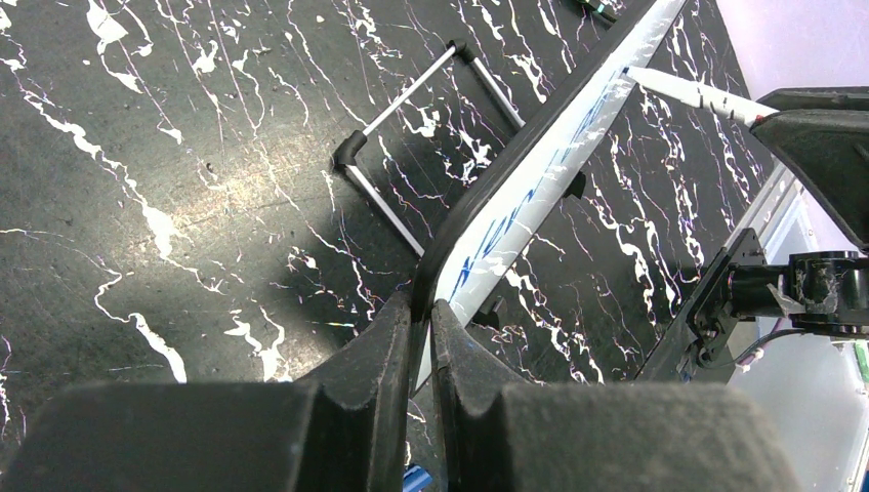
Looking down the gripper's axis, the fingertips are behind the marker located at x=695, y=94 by 4.1 inches.
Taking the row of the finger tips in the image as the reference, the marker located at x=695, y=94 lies above it.
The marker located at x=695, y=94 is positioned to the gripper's right.
